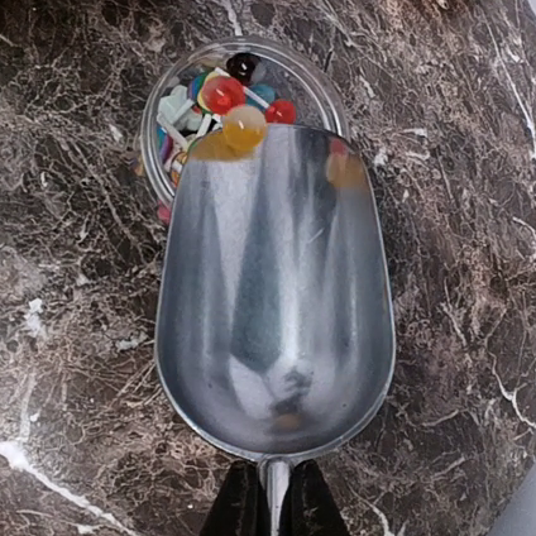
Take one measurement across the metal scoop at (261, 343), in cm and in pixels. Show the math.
Real span ≈ 5.9 cm
Opposite edges: (156, 343), (393, 343)
Span in the image = 393 - 156 = 237 px
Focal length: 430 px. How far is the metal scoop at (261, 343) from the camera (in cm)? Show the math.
Distance from the camera = focal length · real span / span in the image = 430 · 5.9 / 237 = 10.7 cm
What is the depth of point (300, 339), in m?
0.113
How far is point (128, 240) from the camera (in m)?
0.196
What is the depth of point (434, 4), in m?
0.288
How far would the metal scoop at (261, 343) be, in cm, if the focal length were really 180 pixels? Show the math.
Distance from the camera = focal length · real span / span in the image = 180 · 5.9 / 237 = 4.5 cm
